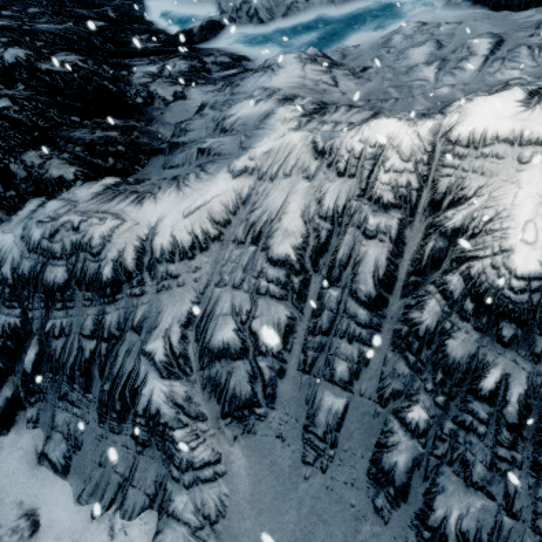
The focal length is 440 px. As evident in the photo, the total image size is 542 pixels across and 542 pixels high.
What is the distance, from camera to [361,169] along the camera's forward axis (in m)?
3.54

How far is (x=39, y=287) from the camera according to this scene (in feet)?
15.9

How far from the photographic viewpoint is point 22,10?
375 inches

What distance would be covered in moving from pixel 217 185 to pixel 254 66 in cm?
455

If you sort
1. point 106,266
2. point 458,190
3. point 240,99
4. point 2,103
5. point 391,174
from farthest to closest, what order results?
point 2,103
point 240,99
point 106,266
point 391,174
point 458,190

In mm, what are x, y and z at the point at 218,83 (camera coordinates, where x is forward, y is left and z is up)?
(7350, 828, 3163)

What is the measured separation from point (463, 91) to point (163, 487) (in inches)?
188

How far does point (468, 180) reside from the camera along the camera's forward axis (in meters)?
3.00

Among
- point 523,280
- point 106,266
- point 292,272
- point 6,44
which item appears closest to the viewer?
point 523,280

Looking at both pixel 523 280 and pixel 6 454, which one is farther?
pixel 6 454

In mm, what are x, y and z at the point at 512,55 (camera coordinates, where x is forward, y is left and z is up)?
(4707, -2865, 2561)

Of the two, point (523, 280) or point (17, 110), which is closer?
point (523, 280)

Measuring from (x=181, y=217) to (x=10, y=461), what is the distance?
9.70 ft

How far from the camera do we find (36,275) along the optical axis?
4.85m

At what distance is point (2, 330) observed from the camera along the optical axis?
5086mm

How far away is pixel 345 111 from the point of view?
442cm

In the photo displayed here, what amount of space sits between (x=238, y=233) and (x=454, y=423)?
7.91 feet

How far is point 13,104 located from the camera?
6.42 m

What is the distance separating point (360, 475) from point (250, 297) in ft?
5.36

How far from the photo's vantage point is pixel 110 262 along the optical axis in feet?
14.6

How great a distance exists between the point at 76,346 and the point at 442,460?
11.5ft

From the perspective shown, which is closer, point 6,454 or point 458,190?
point 458,190

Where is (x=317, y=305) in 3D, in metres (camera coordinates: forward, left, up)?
(3.60, -0.40, -0.27)
